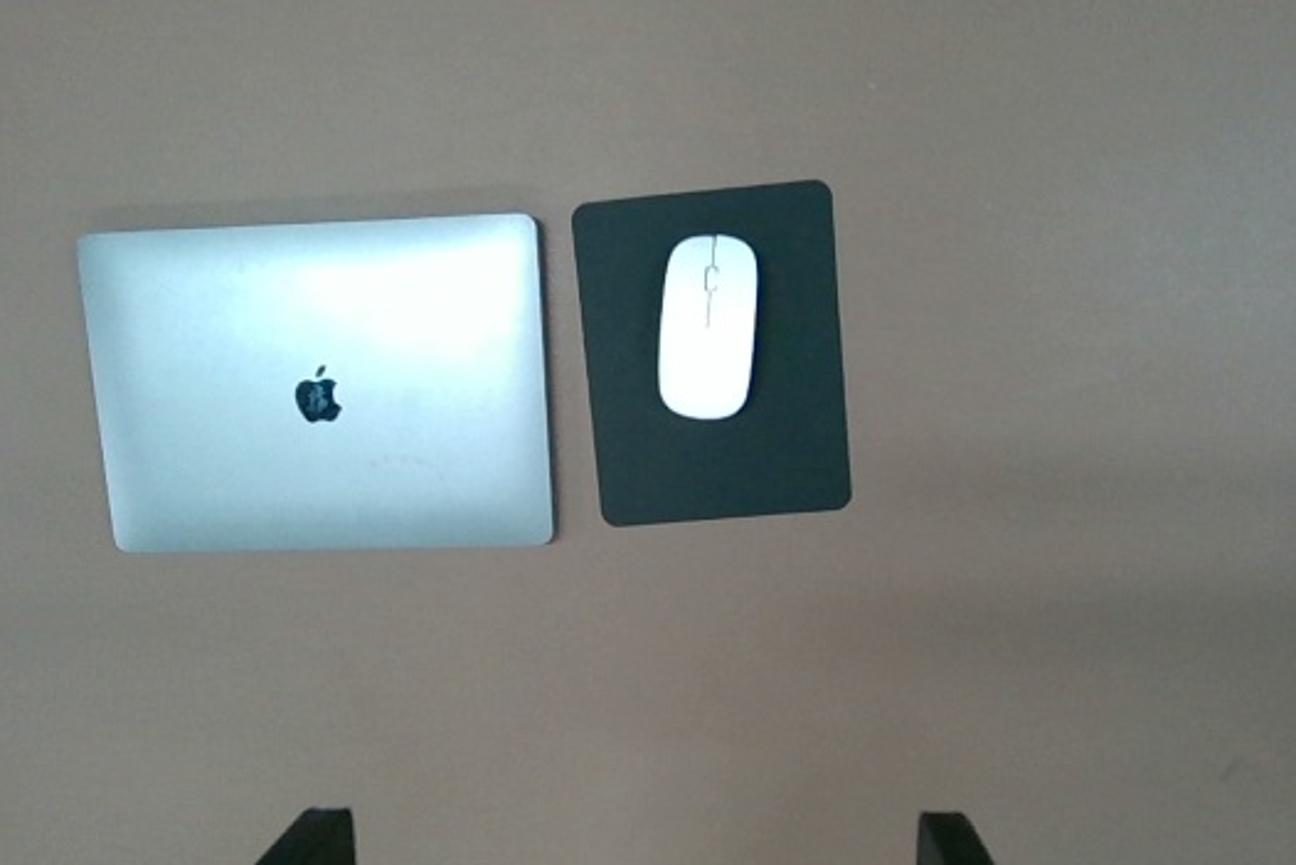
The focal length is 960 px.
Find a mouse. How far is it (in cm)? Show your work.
Position in the image: (713, 324)
Edges: (700, 420), (715, 236)
Size in the image = sqrt((715 - 700)^2 + (420 - 236)^2) = 185 px
Real size ≈ 11.4 cm
Depth = focal length * real size / size in the image = 960 * 11.4 / 185 = 59.2 cm
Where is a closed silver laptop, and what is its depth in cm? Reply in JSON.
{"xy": [319, 385], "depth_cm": 62.5}
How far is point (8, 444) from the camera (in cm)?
64.7
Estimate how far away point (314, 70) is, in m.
0.599
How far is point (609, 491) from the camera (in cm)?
63.2
